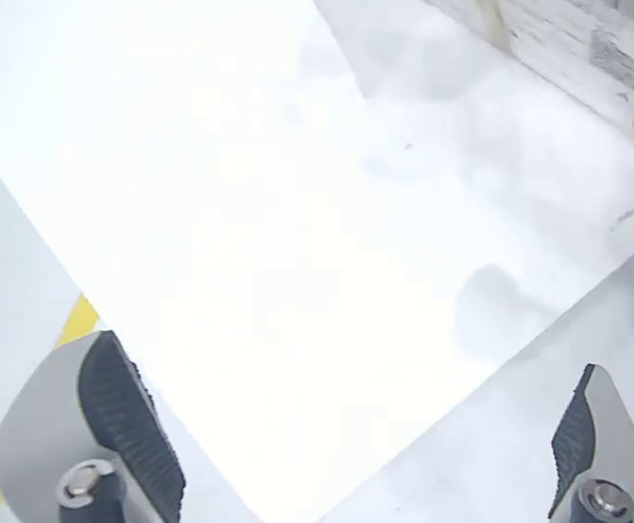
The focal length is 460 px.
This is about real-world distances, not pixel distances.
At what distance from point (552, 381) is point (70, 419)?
871 millimetres

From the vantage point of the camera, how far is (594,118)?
0.252 m

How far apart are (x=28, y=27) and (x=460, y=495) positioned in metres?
0.987

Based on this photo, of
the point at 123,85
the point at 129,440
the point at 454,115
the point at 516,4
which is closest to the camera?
the point at 129,440

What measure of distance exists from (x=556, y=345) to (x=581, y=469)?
810 mm

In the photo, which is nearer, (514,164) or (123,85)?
(514,164)

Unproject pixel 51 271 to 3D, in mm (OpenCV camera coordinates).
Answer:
(-836, 32, 1489)

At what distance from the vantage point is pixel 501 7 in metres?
0.230

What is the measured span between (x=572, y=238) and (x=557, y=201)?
0.023 meters

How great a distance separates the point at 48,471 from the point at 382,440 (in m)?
0.264

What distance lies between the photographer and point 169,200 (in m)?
0.404

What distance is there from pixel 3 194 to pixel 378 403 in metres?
1.711

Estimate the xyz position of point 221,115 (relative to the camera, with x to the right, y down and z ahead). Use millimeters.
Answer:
(-73, -110, 378)

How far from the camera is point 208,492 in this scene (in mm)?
1180

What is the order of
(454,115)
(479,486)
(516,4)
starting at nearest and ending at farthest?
(516,4) → (454,115) → (479,486)

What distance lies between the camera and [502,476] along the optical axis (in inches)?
32.08

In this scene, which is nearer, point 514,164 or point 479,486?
point 514,164

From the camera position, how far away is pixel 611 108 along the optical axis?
0.236 metres

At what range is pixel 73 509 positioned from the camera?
7.1 cm

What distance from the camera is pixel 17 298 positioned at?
1579 millimetres

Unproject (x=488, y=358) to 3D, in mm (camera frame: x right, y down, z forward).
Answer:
(109, 60, 275)

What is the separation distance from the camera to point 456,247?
28.7 centimetres
